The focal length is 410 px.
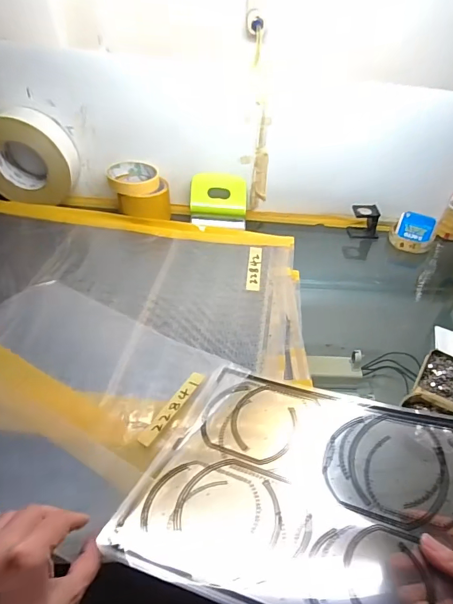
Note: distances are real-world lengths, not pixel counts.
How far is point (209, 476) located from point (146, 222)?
523mm

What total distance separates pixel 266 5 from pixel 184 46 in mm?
174

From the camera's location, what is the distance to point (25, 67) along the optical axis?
73.0 cm

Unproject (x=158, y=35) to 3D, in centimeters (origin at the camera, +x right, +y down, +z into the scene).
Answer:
(-11.8, -48.7, 88.3)

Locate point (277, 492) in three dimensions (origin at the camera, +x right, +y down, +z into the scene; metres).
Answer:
(0.047, 0.175, 0.345)

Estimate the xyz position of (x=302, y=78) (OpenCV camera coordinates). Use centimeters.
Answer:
(15.4, -41.9, 85.3)

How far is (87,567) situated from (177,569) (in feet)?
0.228

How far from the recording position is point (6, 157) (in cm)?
81.4

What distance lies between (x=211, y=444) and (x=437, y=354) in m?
0.345

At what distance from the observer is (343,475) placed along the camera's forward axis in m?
0.359

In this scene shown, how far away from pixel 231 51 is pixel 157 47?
143 mm

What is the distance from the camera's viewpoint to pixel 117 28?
874mm

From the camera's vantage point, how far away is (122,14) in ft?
2.829

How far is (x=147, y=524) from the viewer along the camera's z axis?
1.054ft

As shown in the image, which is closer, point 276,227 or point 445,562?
point 445,562

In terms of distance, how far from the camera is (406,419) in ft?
1.275

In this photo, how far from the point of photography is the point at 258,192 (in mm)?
821

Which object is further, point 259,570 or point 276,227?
point 276,227

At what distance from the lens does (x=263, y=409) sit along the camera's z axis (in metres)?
0.428

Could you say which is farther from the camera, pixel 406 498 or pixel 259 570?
pixel 406 498

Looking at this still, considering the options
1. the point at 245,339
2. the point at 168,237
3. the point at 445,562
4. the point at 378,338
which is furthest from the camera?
the point at 378,338

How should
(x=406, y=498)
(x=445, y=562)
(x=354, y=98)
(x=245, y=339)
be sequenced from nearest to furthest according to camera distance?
(x=445, y=562), (x=406, y=498), (x=245, y=339), (x=354, y=98)

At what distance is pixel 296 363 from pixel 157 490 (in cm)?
24.0
